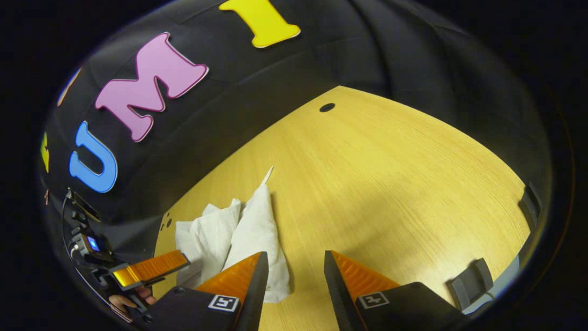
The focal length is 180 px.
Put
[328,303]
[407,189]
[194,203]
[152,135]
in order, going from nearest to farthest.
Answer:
[328,303] → [407,189] → [152,135] → [194,203]

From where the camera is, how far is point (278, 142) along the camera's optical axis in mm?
566

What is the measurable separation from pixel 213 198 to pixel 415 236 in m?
0.598

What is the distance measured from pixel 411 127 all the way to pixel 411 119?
1.41 inches

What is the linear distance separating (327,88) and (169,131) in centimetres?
66.6

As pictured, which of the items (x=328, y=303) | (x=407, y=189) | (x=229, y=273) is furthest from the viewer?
(x=407, y=189)

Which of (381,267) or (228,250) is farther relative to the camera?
(228,250)

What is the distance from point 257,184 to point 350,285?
417mm

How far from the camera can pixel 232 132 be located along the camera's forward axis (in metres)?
0.644

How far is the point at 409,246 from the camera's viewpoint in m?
0.159

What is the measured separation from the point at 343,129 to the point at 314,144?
0.291ft

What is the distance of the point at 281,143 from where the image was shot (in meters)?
0.549

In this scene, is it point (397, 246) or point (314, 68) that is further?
point (314, 68)

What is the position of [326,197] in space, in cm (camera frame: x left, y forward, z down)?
(-5.9, 30.4, 6.5)

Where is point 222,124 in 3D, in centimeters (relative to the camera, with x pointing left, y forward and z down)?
(27.1, 60.1, -18.2)

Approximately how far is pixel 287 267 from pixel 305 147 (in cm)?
33.5

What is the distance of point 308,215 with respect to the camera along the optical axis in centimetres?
29.4

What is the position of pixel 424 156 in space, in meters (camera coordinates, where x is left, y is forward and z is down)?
(-0.226, 0.235, -0.024)

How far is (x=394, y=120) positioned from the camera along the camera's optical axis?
13.34 inches

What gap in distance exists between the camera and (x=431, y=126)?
26.3cm

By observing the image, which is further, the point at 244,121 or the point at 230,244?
the point at 244,121

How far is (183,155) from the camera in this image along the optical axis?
1.939 feet

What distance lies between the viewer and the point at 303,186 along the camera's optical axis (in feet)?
1.176
